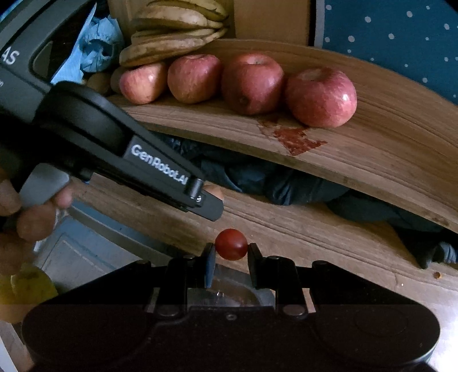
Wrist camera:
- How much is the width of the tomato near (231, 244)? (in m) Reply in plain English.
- I'd say 0.024 meters.
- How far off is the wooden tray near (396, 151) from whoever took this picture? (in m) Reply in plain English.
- I'd estimate 0.166 meters.
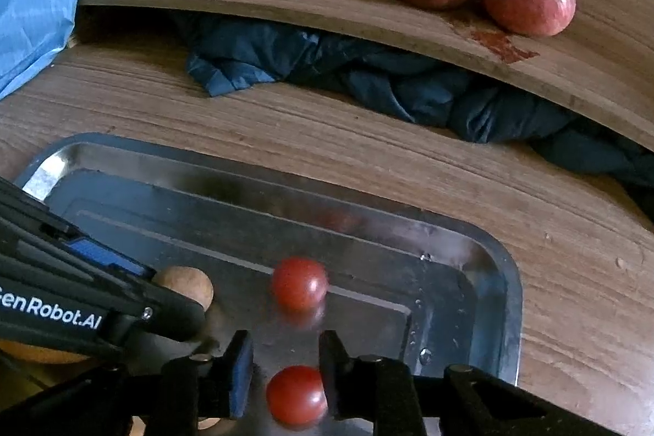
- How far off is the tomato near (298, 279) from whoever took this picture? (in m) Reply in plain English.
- I'd estimate 0.186 meters.
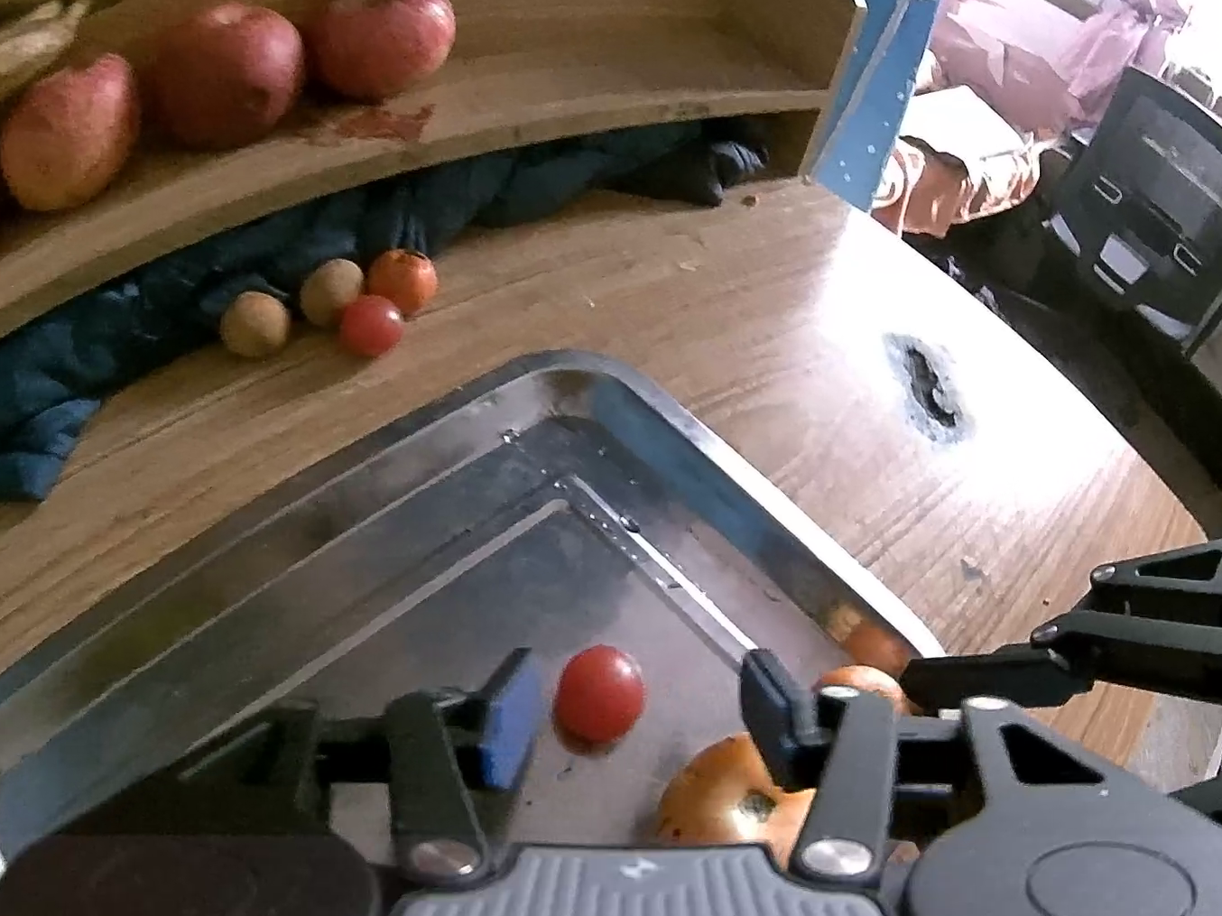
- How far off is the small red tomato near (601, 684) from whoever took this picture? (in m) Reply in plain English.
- I'd estimate 0.172 meters.
